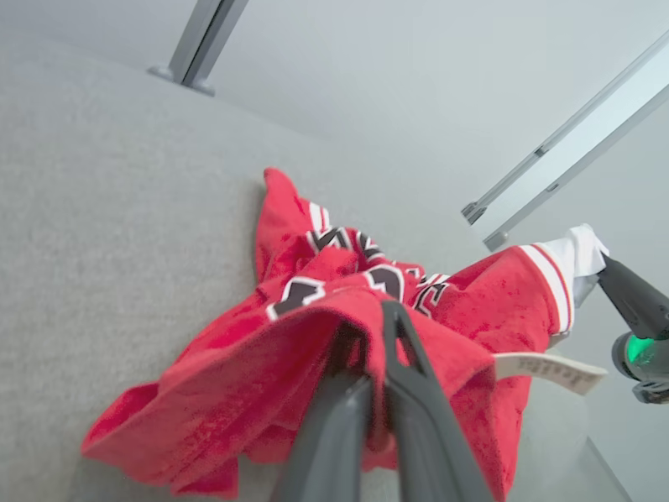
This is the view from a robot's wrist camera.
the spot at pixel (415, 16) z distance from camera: 77.0cm.
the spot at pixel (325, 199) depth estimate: 42.1cm.
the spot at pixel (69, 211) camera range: 23.5cm.
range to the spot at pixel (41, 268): 20.6cm.
